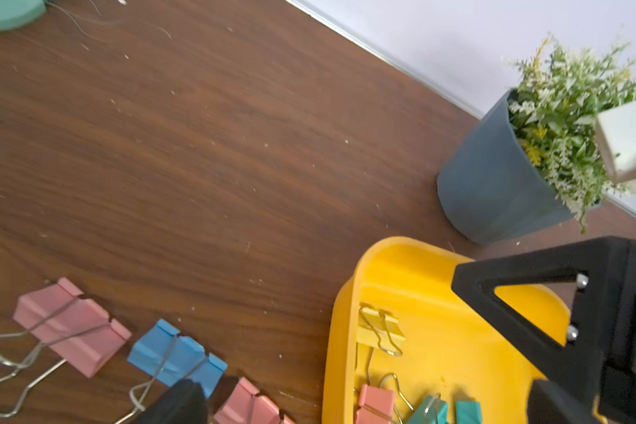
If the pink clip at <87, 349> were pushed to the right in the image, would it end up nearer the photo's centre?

yes

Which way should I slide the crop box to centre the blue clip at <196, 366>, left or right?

left

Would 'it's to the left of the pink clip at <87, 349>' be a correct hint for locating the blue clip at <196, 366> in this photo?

no

